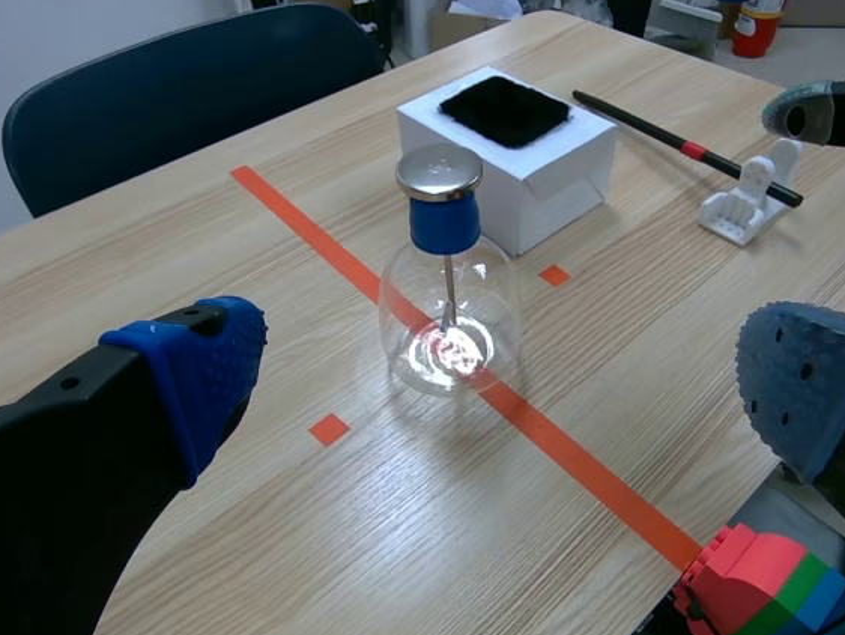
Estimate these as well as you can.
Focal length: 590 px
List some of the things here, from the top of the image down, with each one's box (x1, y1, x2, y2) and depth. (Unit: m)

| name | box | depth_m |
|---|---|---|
| cardboard box | [430, 0, 505, 51] | 2.210 |
| dark blue chair | [2, 3, 383, 217] | 0.607 |
| white box | [398, 68, 616, 256] | 0.456 |
| black stick | [573, 90, 803, 209] | 0.553 |
| white plastic holder | [699, 138, 803, 247] | 0.497 |
| clear glass bottle | [379, 144, 522, 394] | 0.350 |

